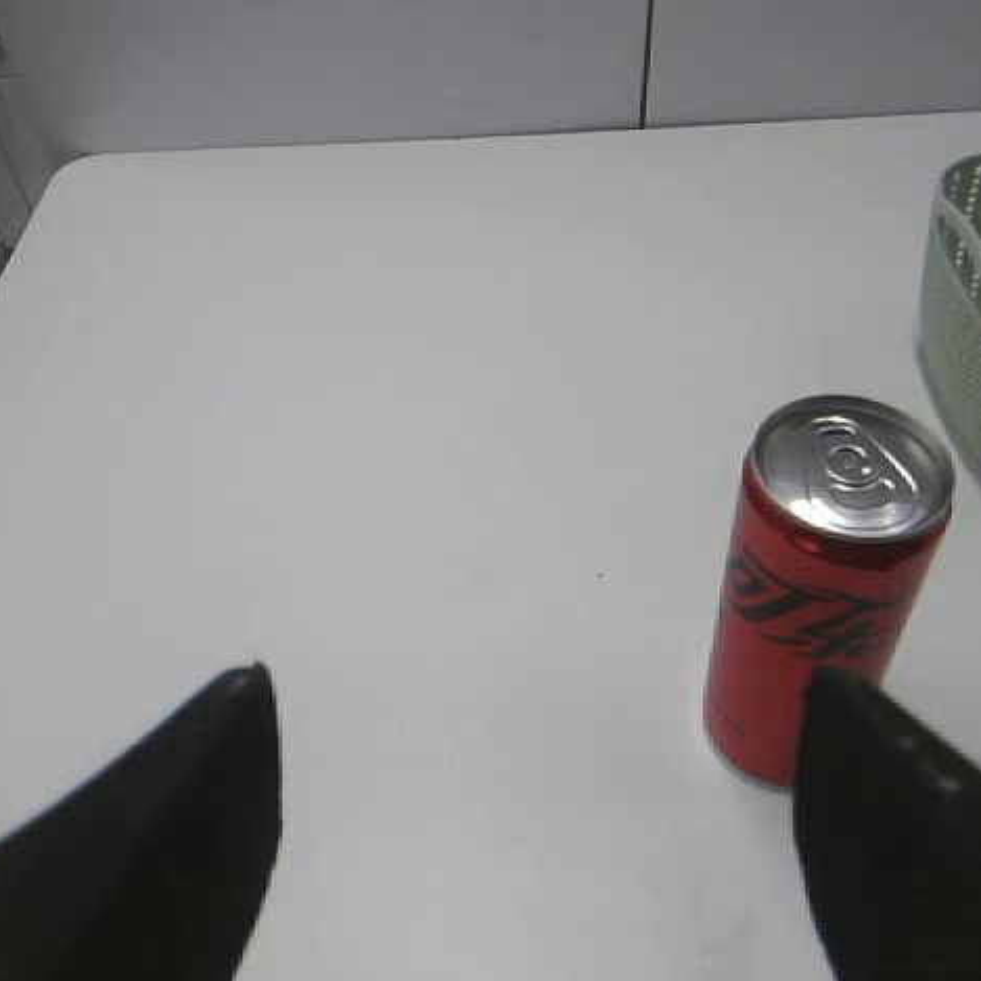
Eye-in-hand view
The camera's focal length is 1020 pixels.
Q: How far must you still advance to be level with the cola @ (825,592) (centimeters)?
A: roughly 14.8 cm
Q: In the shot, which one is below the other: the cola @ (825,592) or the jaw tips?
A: the jaw tips
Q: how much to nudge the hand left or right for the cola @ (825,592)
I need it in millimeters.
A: 80 mm to the right
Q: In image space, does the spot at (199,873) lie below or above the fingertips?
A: below
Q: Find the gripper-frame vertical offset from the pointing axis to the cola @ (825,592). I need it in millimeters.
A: 55 mm down
